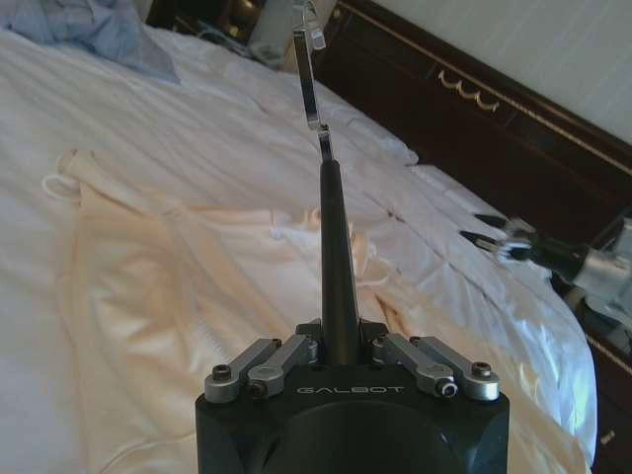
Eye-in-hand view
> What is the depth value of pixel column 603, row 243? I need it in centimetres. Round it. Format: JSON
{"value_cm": 169}
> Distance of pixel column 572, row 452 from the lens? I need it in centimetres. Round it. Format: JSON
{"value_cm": 53}
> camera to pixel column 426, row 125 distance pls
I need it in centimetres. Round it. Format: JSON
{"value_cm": 206}
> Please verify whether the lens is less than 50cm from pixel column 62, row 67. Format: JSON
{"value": false}
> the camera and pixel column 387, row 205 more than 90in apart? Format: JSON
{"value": false}
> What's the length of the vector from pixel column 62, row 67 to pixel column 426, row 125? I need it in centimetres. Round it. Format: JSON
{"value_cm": 175}
